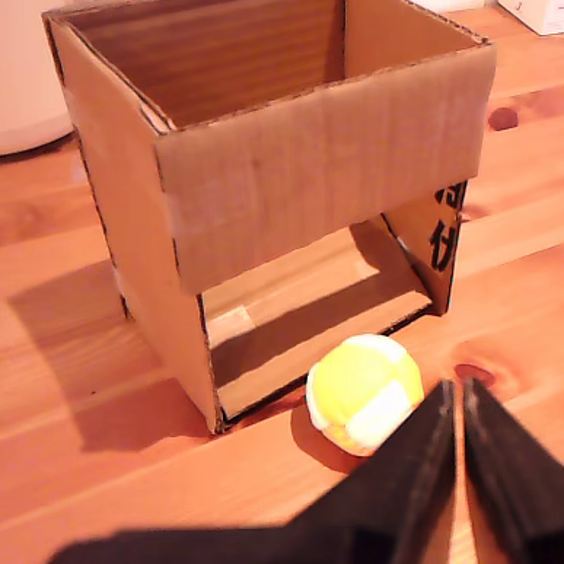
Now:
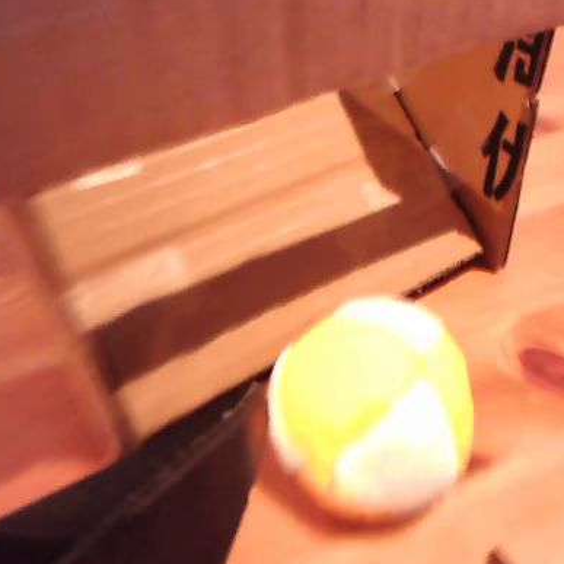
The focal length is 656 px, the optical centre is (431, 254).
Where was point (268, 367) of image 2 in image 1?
[301, 376]
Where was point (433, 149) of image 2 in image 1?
[399, 238]
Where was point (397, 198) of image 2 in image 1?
[377, 271]
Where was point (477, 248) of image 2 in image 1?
[428, 301]
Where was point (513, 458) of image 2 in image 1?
hidden
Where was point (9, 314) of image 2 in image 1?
[131, 348]
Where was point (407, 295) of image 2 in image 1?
[384, 331]
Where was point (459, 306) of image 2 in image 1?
[417, 338]
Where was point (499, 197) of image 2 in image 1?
[441, 269]
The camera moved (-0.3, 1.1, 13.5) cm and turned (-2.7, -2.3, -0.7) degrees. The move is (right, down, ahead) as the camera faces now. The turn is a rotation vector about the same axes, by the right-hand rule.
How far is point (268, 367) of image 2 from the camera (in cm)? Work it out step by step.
Match in image 1: (301, 376)
Lens distortion: small
Without the rotation = (301, 376) rotated by (2.7, 2.3, 0.7) degrees = (328, 342)
Shift in x = 328 - 268 = 60 px
Pixels from centre = 328 - 431 = -103 px
Depth = (focal length * move right - pixels from centre * move ahead) / shift = (656 * (-0.3) - (-103) * 13.5) / 60 = (-196.8 - (-1390.5)) / 60 = 1193.7 / 60 = 19.9 cm
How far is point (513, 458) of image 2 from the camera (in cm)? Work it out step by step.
Match in image 1: hidden, so can't triangulate
Estimated depth ≈ 19.6 cm
